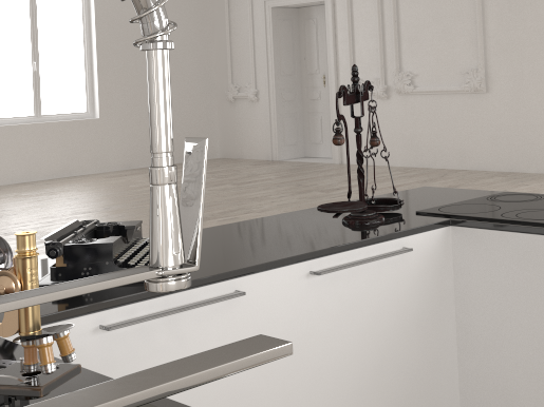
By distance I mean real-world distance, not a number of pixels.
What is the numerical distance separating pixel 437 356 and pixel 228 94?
12795mm

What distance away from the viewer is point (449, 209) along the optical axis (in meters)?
2.99

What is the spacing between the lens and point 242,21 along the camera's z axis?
14987 millimetres

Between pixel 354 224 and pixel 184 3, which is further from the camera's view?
pixel 184 3

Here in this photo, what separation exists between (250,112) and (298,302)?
12790 millimetres

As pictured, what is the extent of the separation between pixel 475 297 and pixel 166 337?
1046mm

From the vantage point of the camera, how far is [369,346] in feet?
8.64

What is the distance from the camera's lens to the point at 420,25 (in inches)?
481

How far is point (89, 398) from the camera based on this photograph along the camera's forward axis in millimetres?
627

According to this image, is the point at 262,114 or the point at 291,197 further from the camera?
the point at 262,114

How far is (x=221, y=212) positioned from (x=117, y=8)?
19.8 feet

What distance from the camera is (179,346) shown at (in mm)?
2210

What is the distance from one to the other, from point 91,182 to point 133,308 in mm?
11135

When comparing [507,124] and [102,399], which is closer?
[102,399]

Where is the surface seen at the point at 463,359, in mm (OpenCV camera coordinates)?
(577, 465, 2879)

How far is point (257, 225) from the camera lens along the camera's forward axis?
9.68 feet

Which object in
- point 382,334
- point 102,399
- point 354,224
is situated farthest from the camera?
point 354,224

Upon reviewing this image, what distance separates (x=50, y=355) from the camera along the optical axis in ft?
3.69

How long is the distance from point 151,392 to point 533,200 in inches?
102

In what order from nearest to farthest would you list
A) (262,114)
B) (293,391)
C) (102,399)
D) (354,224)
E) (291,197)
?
1. (102,399)
2. (293,391)
3. (354,224)
4. (291,197)
5. (262,114)

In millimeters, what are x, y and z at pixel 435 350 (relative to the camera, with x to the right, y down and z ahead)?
(485, 430, 2824)

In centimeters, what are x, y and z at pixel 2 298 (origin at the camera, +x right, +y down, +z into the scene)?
(-16, 6, 59)

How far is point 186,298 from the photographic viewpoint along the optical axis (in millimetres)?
2213
